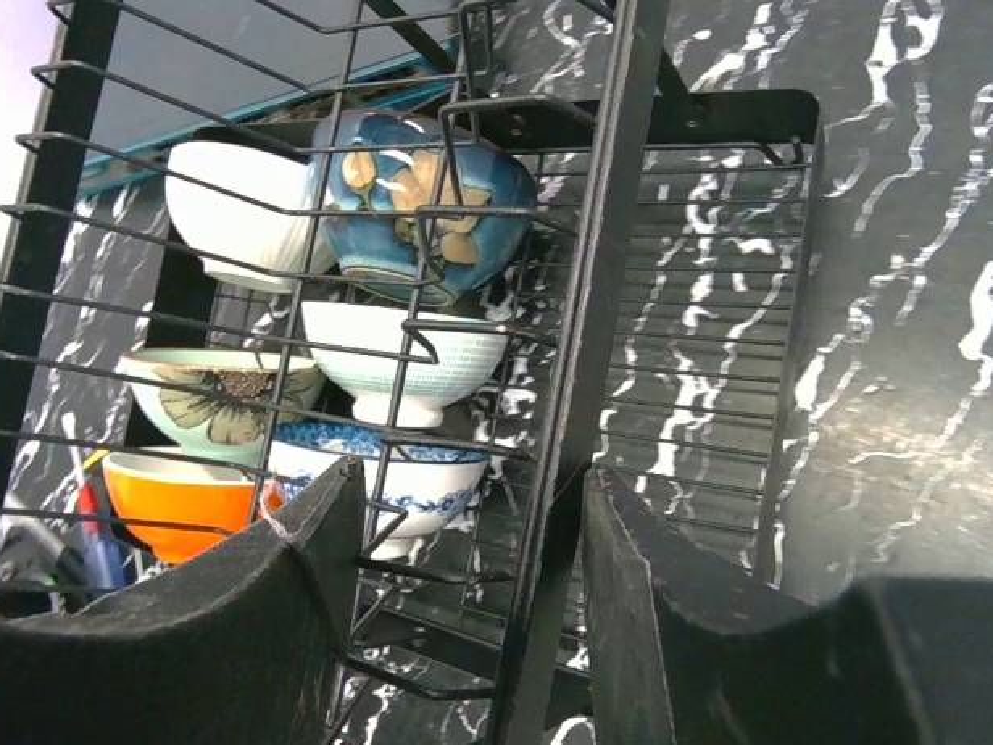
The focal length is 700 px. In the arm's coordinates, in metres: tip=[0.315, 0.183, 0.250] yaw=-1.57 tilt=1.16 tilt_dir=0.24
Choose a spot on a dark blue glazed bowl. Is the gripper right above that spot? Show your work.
Dark blue glazed bowl: at (379, 178)
Where the gripper would land: (715, 518)
Gap right in the picture ≈ -0.114 m
Gap up in the picture ≈ 0.154 m
Picture right, in the arm's axes = (cos(yaw), sin(yaw)) = (cos(-1.57), sin(-1.57)) = (0.001, -1.000)
Picture up, in the arm's axes = (-sin(yaw), cos(yaw)) = (1.000, 0.001)
Move = gap right × picture right + gap up × picture up = -0.114 × (0.001, -1.000) + 0.154 × (1.000, 0.001) = (0.154, 0.114) m
Goal = tip + move = (0.315, 0.183) + (0.154, 0.114) = (0.469, 0.297) m
Length of the move = √(0.154² + 0.114²) = 0.192 m
Lined up (within 0.02 m)? 0.192 ≥ 0.02, so no
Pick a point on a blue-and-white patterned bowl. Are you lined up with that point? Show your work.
Blue-and-white patterned bowl: at (436, 471)
Where the gripper would land: (715, 518)
Gap right in the picture ≈ -0.115 m
Gap up in the picture ≈ 0.023 m
Picture right, in the arm's axes = (cos(yaw), sin(yaw)) = (cos(-1.57), sin(-1.57)) = (0.001, -1.000)
Picture up, in the arm's axes = (-sin(yaw), cos(yaw)) = (1.000, 0.001)
Move = gap right × picture right + gap up × picture up = -0.115 × (0.001, -1.000) + 0.023 × (1.000, 0.001) = (0.023, 0.115) m
Goal = tip + move = (0.315, 0.183) + (0.023, 0.115) = (0.338, 0.298) m
Length of the move = √(0.023² + 0.115²) = 0.117 m
Lined up (within 0.02 m)? 0.117 ≥ 0.02, so no
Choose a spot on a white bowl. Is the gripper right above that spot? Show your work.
White bowl: at (355, 326)
Where the gripper would land: (715, 518)
Gap right in the picture ≈ -0.138 m
Gap up in the picture ≈ 0.090 m
Picture right, in the arm's axes = (cos(yaw), sin(yaw)) = (cos(-1.57), sin(-1.57)) = (0.001, -1.000)
Picture up, in the arm's axes = (-sin(yaw), cos(yaw)) = (1.000, 0.001)
Move = gap right × picture right + gap up × picture up = -0.138 × (0.001, -1.000) + 0.090 × (1.000, 0.001) = (0.090, 0.138) m
Goal = tip + move = (0.315, 0.183) + (0.090, 0.138) = (0.405, 0.321) m
Length of the move = √(0.090² + 0.138²) = 0.165 m
Lined up (within 0.02 m)? 0.165 ≥ 0.02, so no
